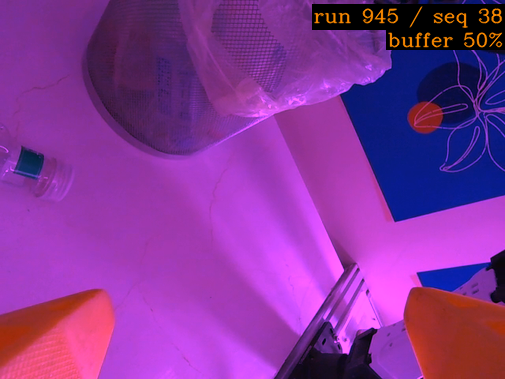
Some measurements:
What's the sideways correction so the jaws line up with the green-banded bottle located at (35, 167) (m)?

0.197 to the left

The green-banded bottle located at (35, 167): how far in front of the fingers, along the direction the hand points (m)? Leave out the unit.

0.186

